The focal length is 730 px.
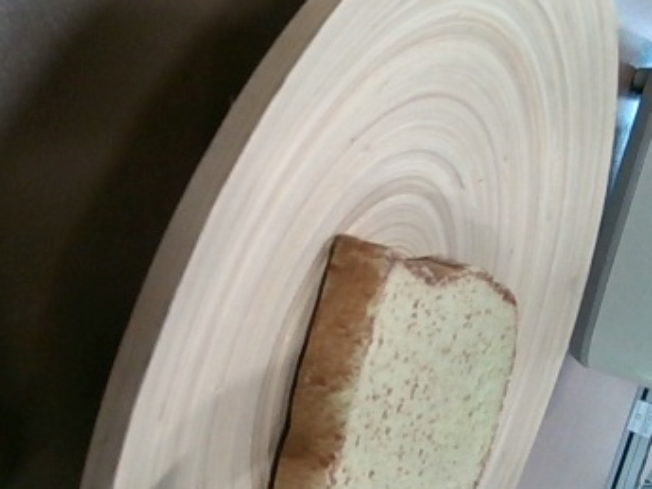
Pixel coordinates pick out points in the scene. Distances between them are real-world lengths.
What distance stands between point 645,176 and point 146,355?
0.496 m

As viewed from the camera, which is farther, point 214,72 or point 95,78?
point 214,72

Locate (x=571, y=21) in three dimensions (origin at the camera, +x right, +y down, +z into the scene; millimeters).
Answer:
(81, -74, 258)

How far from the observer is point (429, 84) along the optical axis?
0.710 feet

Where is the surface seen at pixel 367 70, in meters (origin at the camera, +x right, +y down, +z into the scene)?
(0.009, -0.040, 0.173)

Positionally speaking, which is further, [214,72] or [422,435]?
[422,435]

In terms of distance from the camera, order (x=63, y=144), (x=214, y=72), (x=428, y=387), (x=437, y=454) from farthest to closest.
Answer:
(x=437, y=454)
(x=428, y=387)
(x=214, y=72)
(x=63, y=144)

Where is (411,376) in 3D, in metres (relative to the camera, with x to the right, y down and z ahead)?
(0.026, 0.041, 0.229)

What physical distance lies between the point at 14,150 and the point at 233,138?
44 mm

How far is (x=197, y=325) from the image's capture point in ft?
0.432

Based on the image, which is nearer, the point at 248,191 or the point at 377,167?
the point at 248,191

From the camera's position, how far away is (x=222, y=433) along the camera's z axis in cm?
17.8

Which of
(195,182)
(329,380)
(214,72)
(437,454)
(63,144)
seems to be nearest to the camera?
(195,182)

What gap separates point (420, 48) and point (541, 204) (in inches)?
5.69

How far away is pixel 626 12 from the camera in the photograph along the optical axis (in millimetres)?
478

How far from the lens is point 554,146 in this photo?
303 mm

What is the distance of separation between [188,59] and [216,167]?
0.056m

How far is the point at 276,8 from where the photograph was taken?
0.611 feet

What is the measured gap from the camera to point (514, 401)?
356 millimetres

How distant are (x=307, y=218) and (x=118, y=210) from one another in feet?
0.160

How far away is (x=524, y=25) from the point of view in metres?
0.240

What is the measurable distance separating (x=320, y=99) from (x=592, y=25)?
15.5cm

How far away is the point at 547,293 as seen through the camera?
0.350 meters
